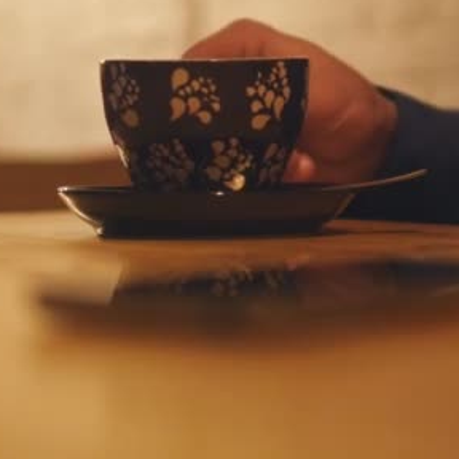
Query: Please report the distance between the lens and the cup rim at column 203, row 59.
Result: 29.0 inches.
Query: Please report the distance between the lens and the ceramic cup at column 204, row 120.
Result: 29.2 inches.
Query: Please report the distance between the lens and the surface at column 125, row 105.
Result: 29.6 inches.
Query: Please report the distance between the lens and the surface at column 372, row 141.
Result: 42.0 inches.
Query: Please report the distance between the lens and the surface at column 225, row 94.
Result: 29.2 inches.
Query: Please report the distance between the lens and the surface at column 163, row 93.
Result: 29.2 inches.
